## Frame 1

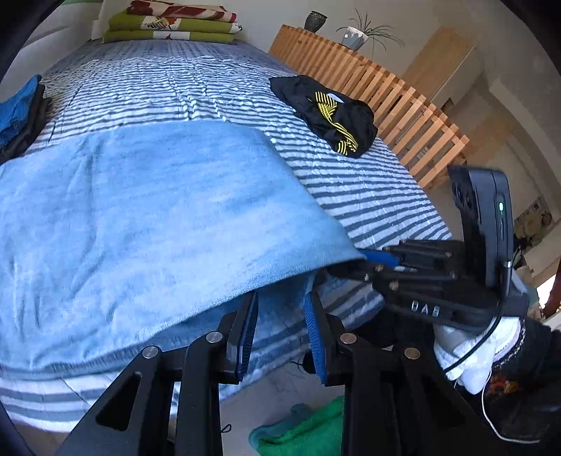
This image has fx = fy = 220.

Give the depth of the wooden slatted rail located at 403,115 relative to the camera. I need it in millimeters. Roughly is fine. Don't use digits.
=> six hundred fifteen millimetres
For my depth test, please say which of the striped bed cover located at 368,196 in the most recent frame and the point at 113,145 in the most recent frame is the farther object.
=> the striped bed cover located at 368,196 in the most recent frame
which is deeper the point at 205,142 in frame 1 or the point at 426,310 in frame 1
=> the point at 205,142 in frame 1
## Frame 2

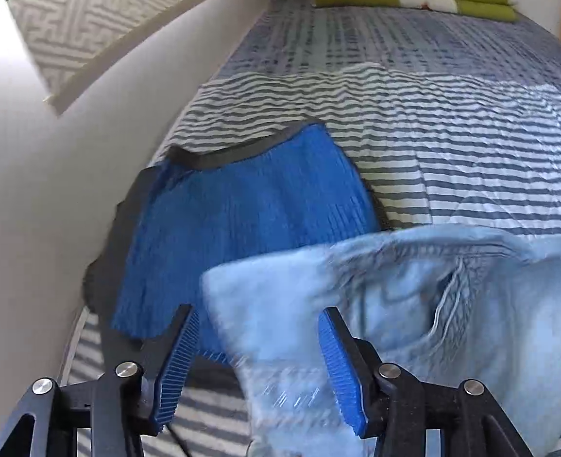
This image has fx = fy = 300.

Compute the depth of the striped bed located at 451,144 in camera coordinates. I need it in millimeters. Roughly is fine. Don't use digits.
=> three hundred fifty-eight millimetres
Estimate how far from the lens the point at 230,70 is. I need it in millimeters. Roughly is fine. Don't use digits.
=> six hundred fifty millimetres
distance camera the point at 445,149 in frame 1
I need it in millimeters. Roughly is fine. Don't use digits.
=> five hundred twenty-six millimetres
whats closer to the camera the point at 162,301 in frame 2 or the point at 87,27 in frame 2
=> the point at 162,301 in frame 2
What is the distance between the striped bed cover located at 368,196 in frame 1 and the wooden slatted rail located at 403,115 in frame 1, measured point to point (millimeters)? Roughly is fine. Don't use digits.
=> five hundred twelve millimetres
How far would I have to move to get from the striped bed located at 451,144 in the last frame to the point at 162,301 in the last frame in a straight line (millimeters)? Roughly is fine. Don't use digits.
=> three hundred ninety-eight millimetres
